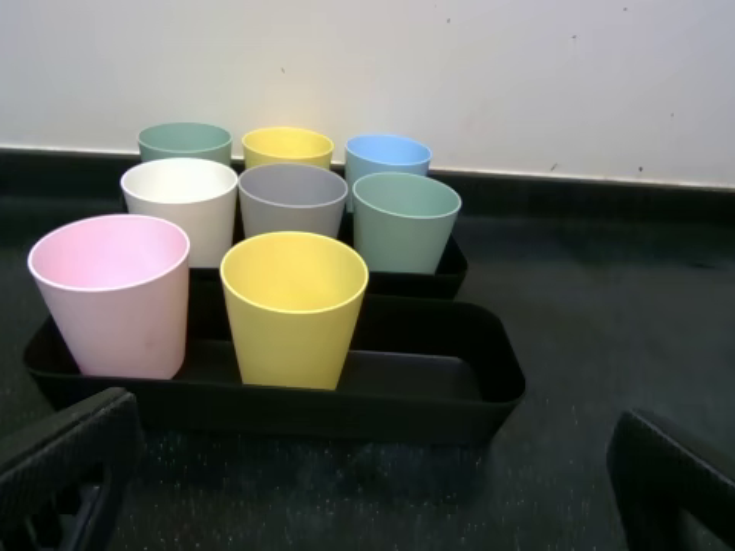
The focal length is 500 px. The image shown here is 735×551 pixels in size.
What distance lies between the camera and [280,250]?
29.9 centimetres

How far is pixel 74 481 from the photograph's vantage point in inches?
2.95

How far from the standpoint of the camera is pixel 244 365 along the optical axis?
27.7 centimetres

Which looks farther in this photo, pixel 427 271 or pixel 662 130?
pixel 662 130

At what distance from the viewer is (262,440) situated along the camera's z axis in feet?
0.912

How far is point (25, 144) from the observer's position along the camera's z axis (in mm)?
492

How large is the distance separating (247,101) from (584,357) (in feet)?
1.295

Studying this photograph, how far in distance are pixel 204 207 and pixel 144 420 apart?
0.141 meters

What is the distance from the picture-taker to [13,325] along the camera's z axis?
1.072ft

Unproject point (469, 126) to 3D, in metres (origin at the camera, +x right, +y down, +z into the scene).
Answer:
(0.113, -0.166, 0.554)

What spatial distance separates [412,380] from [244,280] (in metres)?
0.131

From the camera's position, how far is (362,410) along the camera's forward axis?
271 mm

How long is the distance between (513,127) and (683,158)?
22.8 cm

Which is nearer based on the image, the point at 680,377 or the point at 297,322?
the point at 297,322

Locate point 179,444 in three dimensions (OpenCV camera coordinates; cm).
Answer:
(-10.3, 9.3, 26.8)

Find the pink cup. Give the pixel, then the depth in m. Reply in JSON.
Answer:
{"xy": [115, 291], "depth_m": 0.235}

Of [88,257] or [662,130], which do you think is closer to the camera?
[88,257]

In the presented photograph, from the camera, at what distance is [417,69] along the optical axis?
51.6 centimetres
